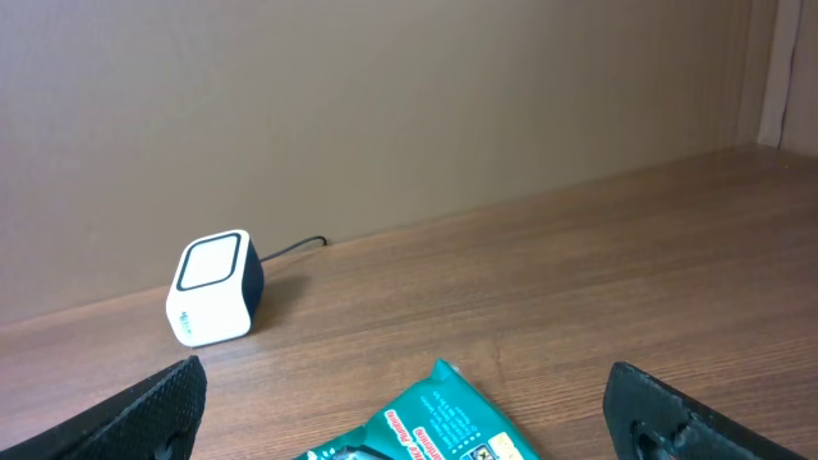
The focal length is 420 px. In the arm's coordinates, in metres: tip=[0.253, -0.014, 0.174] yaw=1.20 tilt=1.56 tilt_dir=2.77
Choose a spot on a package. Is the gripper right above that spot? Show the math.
Package: at (439, 423)
Spot straight below the gripper: below the image
Error right in the image ≈ -0.015 m
Error up in the image ≈ 0.118 m
Image right, in the arm's axes = (cos(yaw), sin(yaw)) = (cos(1.20), sin(1.20)) = (0.362, 0.932)
Image up, in the arm's axes = (-sin(yaw), cos(yaw)) = (-0.932, 0.362)
Move = error right × image right + error up × image up = -0.015 × (0.362, 0.932) + 0.118 × (-0.932, 0.362) = (-0.115, 0.029) m
Target = tip + move = (0.253, -0.014) + (-0.115, 0.029) = (0.138, 0.015) m
Length of the move = √((-0.115)² + 0.029²) = 0.119 m
Lined up (within 0.02 m)? 0.119 ≥ 0.02, so no
